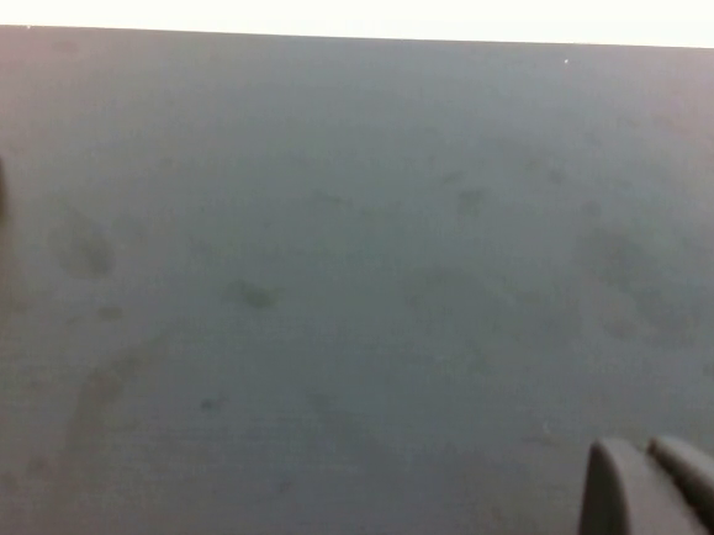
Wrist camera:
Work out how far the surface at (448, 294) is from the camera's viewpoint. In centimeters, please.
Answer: 36.0
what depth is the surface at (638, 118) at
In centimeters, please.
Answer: 51.3
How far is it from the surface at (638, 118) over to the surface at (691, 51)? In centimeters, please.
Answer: 14.2
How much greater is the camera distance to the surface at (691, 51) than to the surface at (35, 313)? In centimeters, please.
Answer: 28.4
